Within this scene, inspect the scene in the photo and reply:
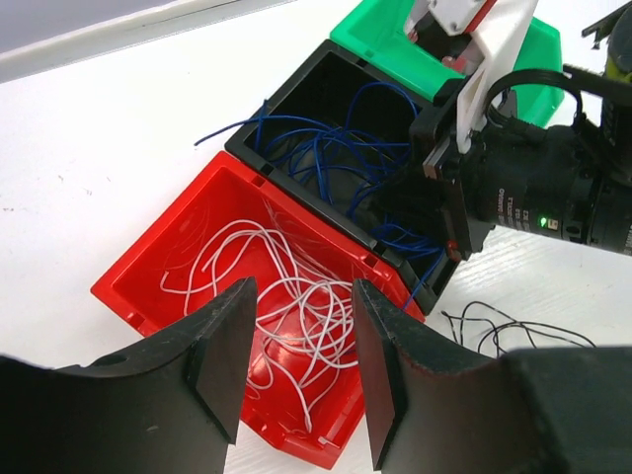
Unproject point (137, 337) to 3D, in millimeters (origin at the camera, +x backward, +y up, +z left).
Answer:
(-293, -72, 138)

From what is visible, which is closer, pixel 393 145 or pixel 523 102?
pixel 393 145

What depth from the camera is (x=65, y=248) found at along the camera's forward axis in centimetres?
31.0

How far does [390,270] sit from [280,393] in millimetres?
126

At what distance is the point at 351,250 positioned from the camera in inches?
9.39

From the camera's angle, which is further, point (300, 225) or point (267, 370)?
point (267, 370)

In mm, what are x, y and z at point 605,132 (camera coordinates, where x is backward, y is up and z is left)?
(-145, 42, -109)

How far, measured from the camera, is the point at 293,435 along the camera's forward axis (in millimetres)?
216

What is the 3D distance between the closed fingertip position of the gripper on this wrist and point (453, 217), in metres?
0.107

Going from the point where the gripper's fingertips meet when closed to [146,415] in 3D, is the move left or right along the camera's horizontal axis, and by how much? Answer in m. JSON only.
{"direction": "left", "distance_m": 0.018}

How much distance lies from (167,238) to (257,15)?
0.902 feet

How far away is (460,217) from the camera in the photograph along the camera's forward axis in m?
0.209

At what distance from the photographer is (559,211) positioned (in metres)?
0.182

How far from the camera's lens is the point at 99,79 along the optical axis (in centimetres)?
36.0

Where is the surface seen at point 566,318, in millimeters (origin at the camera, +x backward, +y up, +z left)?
(-311, -62, -201)

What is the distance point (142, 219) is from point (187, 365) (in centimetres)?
28.1

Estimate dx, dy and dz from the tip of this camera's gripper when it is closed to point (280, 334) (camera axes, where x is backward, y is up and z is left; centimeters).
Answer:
(-14.6, -5.4, 2.3)

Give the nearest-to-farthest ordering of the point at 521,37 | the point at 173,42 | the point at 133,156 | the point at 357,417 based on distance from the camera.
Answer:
the point at 521,37 → the point at 357,417 → the point at 133,156 → the point at 173,42

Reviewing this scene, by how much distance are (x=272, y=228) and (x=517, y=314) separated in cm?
20.9

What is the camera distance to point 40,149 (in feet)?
1.102

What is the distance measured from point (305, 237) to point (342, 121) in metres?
0.127

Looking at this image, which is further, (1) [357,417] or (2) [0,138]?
(2) [0,138]

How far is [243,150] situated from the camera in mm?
256

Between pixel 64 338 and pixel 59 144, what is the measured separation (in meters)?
0.170

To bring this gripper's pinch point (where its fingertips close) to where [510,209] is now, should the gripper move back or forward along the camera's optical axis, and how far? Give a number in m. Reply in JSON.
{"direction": "forward", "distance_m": 0.048}

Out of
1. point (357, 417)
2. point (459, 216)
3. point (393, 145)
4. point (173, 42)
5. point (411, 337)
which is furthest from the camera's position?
point (173, 42)

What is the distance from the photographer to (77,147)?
33.8 cm
